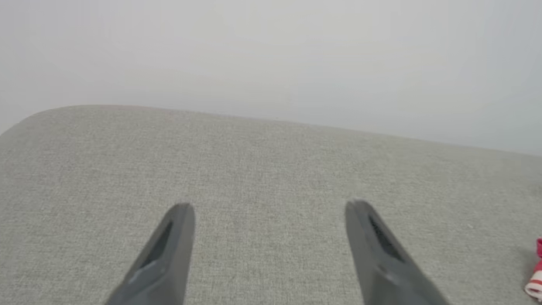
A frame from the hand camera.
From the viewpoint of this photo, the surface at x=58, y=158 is 0.36 m away.
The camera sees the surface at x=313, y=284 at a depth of 0.26 m.
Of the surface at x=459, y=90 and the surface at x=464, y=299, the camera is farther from the surface at x=459, y=90.
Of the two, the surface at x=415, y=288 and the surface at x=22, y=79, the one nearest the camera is the surface at x=415, y=288.
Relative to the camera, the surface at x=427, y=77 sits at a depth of 0.60 m.
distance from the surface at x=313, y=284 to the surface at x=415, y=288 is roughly 0.19 m
